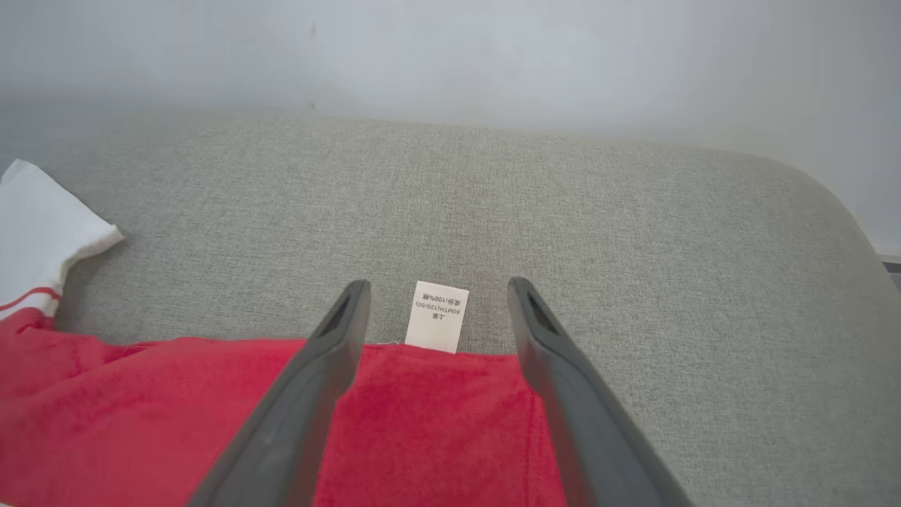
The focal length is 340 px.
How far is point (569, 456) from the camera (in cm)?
6.7
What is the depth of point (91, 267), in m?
0.187
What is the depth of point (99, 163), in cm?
23.1
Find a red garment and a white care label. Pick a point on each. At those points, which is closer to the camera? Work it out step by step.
Red garment: pixel (123, 416), depth ≈ 14.0 cm
White care label: pixel (439, 300), depth ≈ 16.4 cm
Depths: 14.0 < 16.4
Answer: red garment
